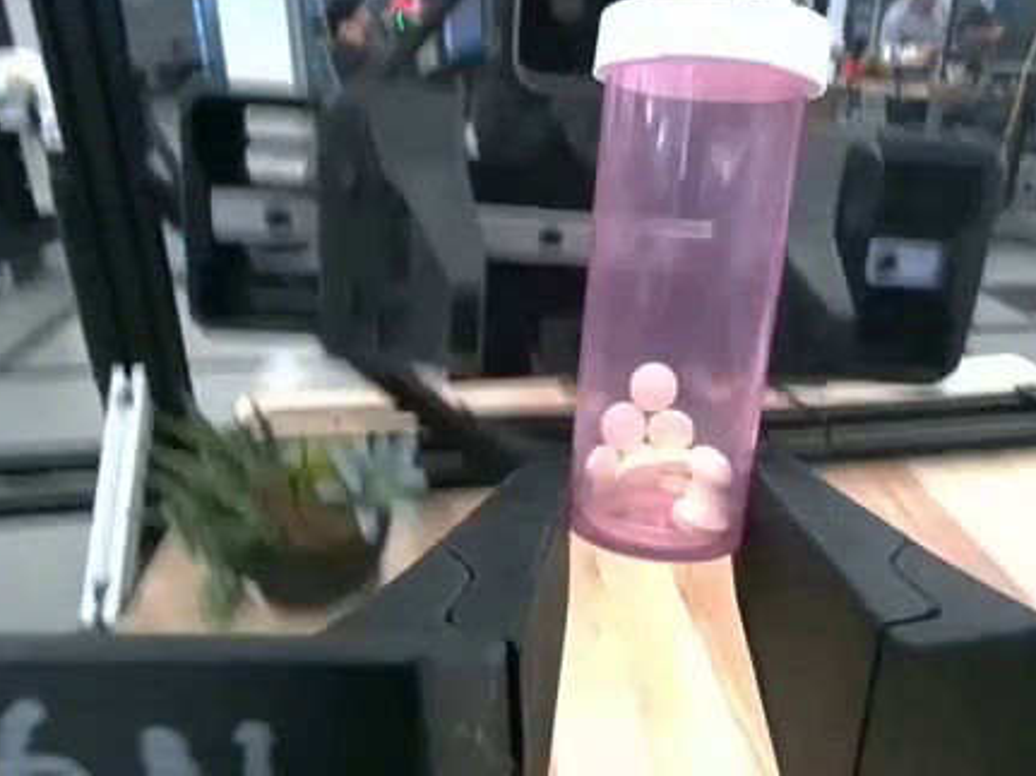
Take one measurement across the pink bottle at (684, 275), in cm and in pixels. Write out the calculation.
Physical size ≈ 2.3 cm
Edge pixels: (589, 270), (778, 281)
Size in pixels = √((778 − 589)² + (281 − 270)²) = 189 px
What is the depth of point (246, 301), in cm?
18.5
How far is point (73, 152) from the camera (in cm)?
44.3
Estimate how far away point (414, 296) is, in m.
0.147
